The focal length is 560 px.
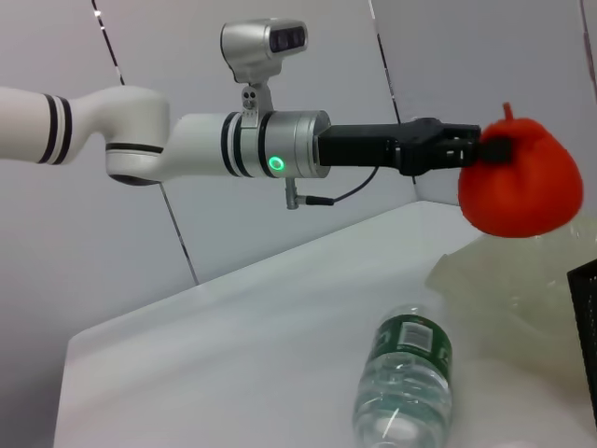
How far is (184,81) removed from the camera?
83.8 centimetres

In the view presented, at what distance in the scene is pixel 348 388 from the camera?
46.3cm

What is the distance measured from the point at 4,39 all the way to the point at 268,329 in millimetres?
524

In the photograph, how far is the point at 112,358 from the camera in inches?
27.02

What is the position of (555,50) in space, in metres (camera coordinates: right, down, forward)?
(0.268, -0.186, 0.609)

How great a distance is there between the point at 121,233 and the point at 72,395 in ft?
0.942

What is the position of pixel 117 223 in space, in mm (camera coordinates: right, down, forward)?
(-279, -3, 844)

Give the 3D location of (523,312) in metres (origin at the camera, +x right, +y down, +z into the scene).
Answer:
(0.196, 0.078, 0.508)

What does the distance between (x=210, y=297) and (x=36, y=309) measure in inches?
10.02

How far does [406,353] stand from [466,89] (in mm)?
508

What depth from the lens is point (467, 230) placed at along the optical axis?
0.760 metres

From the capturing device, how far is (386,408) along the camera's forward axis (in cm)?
36.8

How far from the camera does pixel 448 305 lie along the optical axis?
471mm

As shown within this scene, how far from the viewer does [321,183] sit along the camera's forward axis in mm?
930

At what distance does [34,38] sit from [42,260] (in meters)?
0.307

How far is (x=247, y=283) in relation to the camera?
2.679 ft

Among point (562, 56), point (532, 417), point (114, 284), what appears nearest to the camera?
point (532, 417)

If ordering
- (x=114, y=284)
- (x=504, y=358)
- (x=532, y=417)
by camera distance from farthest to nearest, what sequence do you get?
(x=114, y=284) > (x=504, y=358) > (x=532, y=417)

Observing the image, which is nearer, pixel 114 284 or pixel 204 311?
pixel 204 311

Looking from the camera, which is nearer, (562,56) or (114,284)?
(562,56)

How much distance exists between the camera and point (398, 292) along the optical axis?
0.627 metres

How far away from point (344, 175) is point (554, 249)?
0.449m

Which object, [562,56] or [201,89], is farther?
[201,89]
